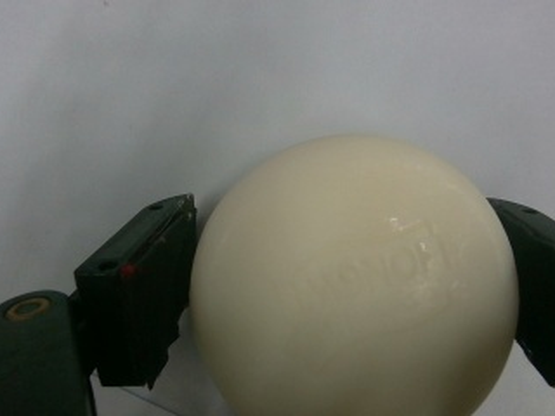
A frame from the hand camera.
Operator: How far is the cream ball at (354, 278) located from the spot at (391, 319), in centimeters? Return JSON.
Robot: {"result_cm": 1.0}
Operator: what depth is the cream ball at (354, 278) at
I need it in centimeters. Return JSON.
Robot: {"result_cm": 6.6}
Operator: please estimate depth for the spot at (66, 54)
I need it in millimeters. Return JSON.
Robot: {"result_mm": 116}
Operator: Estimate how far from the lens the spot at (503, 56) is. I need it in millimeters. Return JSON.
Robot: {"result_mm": 113}
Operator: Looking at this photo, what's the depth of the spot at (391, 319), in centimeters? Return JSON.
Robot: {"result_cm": 6.5}
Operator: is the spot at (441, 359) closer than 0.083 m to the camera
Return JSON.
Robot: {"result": true}
